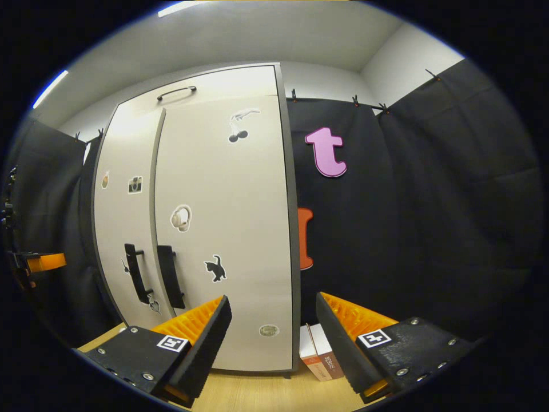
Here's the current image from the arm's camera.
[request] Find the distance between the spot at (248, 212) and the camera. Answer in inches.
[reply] Around 13 in.
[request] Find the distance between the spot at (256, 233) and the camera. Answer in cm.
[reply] Around 32 cm.
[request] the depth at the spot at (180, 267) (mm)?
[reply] Around 292 mm.
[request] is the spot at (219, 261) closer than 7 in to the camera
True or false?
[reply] False.
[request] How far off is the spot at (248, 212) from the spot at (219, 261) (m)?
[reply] Around 0.11 m.
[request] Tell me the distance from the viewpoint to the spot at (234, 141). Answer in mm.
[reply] Around 331 mm.
